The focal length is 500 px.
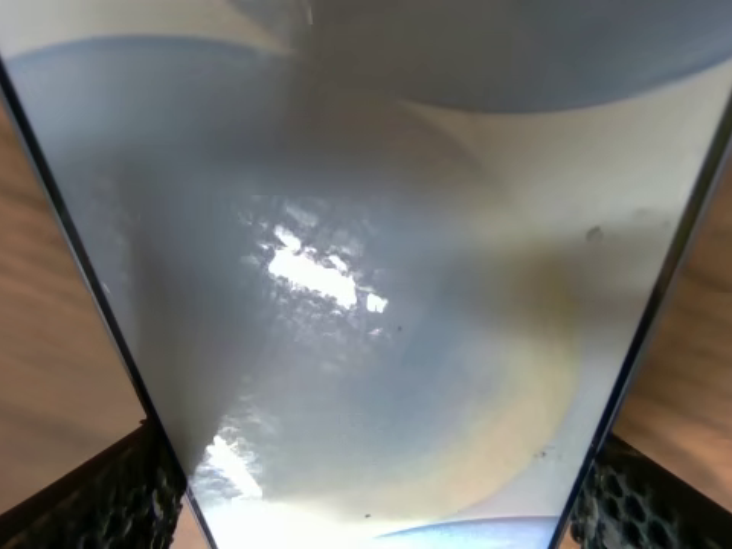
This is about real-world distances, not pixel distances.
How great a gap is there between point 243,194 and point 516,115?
1.48 inches

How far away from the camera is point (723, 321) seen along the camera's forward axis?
2.91 inches

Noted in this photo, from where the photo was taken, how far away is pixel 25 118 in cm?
6.7

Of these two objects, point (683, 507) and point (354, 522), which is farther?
point (354, 522)

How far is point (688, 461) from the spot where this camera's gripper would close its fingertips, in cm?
6.2

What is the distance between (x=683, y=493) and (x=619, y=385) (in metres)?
0.02

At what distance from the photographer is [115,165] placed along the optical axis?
0.07 meters

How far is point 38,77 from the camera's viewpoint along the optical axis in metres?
0.06

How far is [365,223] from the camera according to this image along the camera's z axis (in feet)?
0.23

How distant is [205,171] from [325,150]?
1.7cm

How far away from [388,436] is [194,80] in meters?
0.07

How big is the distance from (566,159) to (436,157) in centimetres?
1.7

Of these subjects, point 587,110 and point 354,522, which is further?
point 354,522

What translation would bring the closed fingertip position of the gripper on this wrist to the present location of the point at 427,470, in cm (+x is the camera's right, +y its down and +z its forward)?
(1.0, 0.6, 0.4)

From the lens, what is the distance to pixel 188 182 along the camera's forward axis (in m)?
0.07

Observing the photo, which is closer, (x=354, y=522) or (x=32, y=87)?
(x=32, y=87)

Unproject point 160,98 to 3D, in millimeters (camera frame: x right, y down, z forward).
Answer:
(-26, -22, 63)

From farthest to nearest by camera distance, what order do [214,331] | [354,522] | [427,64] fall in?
[354,522] > [214,331] > [427,64]

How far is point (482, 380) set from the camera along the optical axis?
0.09m

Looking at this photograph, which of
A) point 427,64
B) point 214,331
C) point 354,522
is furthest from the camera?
point 354,522

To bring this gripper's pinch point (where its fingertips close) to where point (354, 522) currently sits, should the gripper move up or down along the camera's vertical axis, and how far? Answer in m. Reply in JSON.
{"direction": "down", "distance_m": 0.021}

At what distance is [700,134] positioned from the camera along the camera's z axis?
5.9 centimetres

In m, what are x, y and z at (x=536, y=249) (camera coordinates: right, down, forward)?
(0.025, -0.004, 0.071)

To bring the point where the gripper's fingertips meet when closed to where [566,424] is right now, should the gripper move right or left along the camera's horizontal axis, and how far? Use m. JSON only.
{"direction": "right", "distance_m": 0.034}

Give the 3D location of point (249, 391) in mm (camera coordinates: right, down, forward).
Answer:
(-21, 21, 90)

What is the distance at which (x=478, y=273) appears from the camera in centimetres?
7.4
